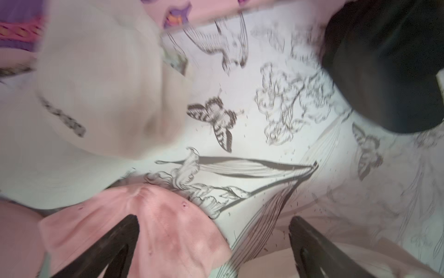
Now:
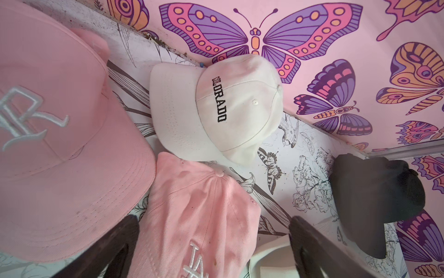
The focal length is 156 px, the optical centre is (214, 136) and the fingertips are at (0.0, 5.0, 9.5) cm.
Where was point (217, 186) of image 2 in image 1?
[135, 209]
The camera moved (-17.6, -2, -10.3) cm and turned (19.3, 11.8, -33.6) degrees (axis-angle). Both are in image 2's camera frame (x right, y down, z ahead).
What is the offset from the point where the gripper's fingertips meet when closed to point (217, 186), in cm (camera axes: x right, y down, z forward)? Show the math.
Same point in image 1: (135, 209)
Lens distortion: small
Without the rotation = (135, 209) rotated by (-19.3, -11.8, 33.6) degrees = (8, 208)
Parallax in x = 8 − 217 = -209 px
Pixels from centre = 8 − 214 = -206 px
Depth = (focal length × move right − pixels from centre × move ahead) ÷ parallax = (156 × (-17.6) − (-206) × (-10.3)) ÷ (-209) = (-2745.6 − 2121.8) ÷ (-209) = -4867.4 ÷ (-209) = 23.3 cm
Right of the camera ≈ 0.4 cm
Down from the camera ≈ 7.0 cm
From the fingertips = (right, down, depth) − fingertips = (0.4, 7.0, 23.3) − (0.0, 5.0, 9.5) = (0.4, 2.0, 13.8) cm
Would closing now pinch that exact spot? no
